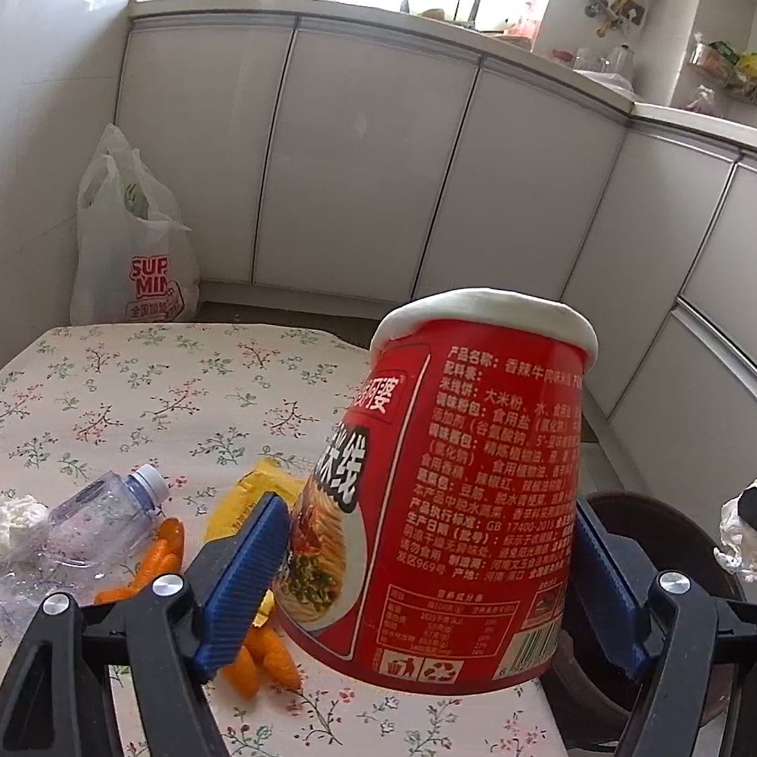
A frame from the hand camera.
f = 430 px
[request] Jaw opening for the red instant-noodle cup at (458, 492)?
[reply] It measures about 62 millimeters.
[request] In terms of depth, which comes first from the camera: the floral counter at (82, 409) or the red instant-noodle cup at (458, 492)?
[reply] The red instant-noodle cup is the nearer one.
